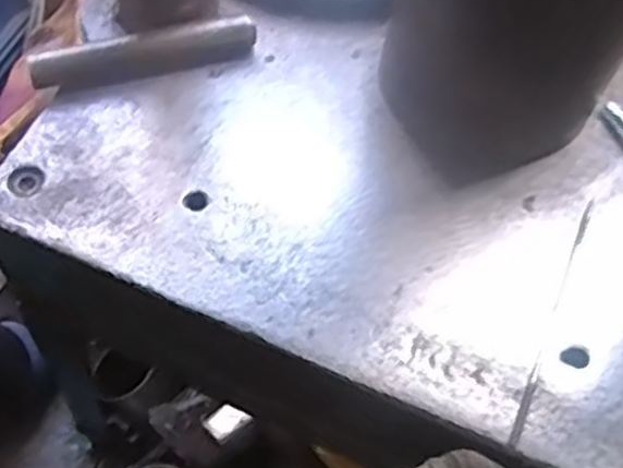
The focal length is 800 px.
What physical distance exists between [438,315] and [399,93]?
141 mm

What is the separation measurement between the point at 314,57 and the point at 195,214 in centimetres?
13.7

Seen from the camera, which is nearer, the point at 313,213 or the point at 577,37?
the point at 577,37

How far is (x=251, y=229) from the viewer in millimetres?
460

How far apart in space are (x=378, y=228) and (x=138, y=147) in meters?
0.150

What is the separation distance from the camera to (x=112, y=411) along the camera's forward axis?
0.816 m

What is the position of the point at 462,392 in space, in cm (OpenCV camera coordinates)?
(7.8, 8.3, 42.2)

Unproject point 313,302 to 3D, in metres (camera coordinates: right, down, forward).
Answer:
(0.000, 0.038, 0.439)

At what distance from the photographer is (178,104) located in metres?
0.500

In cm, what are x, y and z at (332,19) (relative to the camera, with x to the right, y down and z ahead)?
(1.1, -13.4, 53.6)

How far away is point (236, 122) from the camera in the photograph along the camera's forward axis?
0.497 m

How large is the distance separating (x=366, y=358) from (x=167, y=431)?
0.334m

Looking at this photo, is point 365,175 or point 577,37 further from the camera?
point 365,175

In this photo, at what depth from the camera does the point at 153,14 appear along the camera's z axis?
51.5 cm

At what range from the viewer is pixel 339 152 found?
1.620 ft

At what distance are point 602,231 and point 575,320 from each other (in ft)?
0.198

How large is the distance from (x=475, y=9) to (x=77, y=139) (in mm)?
234

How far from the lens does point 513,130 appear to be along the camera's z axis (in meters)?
0.464

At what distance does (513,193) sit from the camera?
485 mm

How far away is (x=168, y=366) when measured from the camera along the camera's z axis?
29.44 inches
